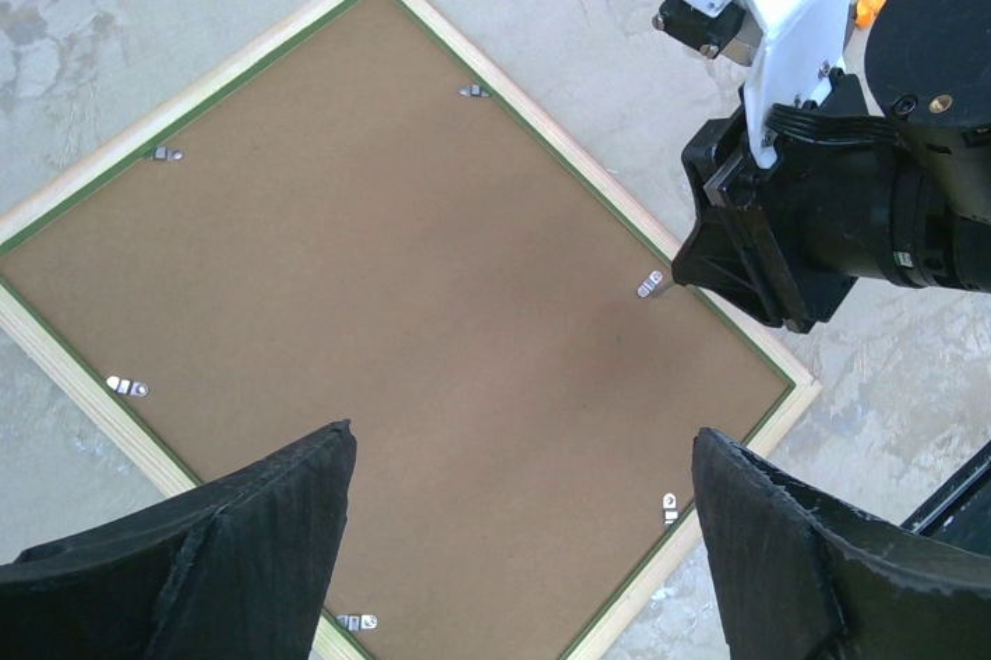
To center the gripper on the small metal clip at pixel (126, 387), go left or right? left
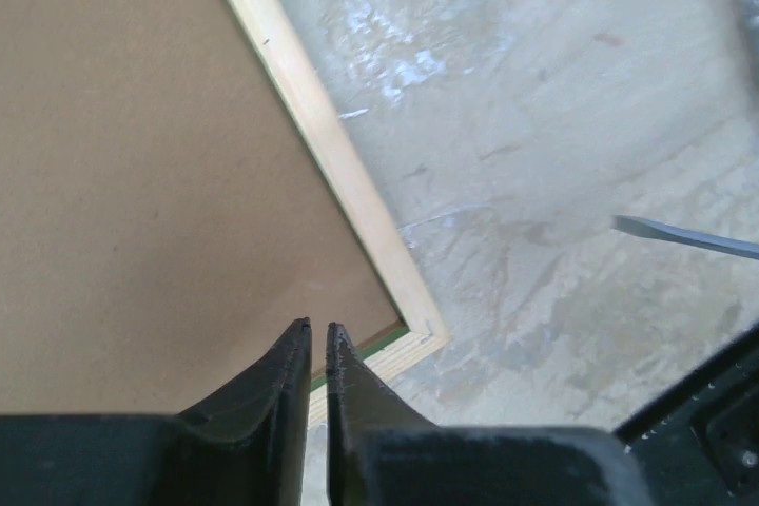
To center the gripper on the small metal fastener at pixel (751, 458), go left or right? right
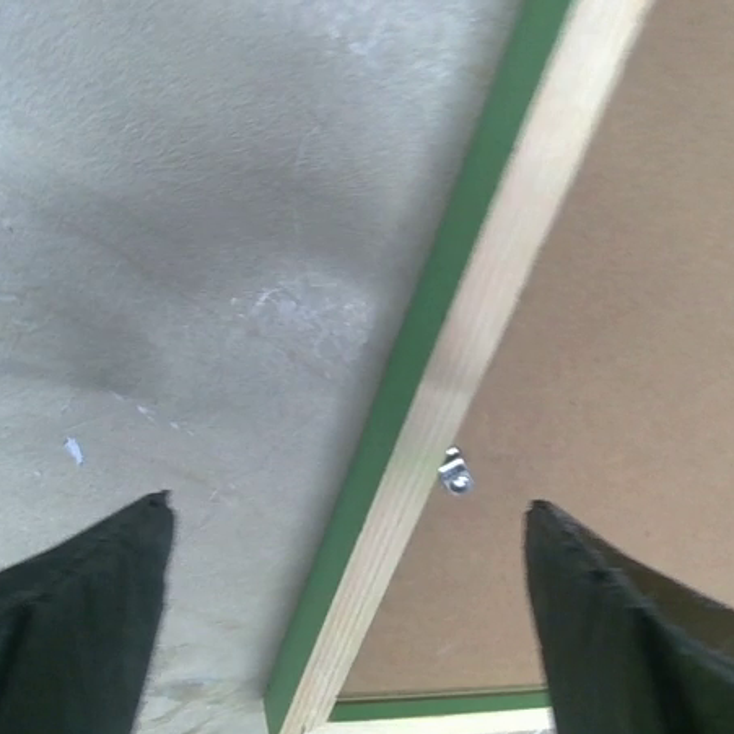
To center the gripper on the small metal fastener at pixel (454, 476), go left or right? right
